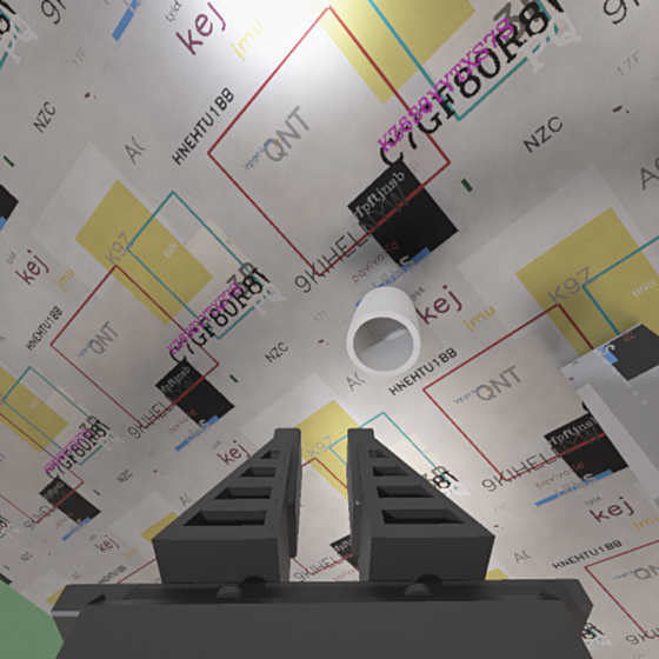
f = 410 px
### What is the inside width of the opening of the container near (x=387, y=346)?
0.026 m

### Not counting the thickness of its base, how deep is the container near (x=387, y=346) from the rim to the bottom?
0.032 m

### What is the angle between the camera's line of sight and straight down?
26 degrees

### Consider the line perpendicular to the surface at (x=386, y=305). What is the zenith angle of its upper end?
90 degrees

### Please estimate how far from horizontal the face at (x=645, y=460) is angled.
90 degrees

